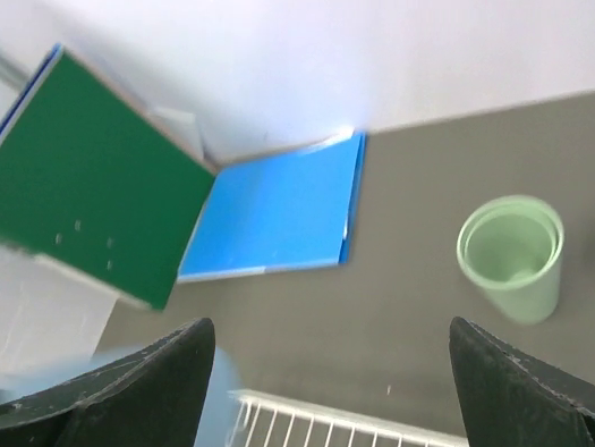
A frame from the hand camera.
How far in front of the tool tip does the sage green cup at pixel (510, 258) sit along the approach axis, ignoring sideways offset? A rough figure will do. 228 millimeters more.
is the sage green cup at pixel (510, 258) on the gripper's right side
Answer yes or no. Yes
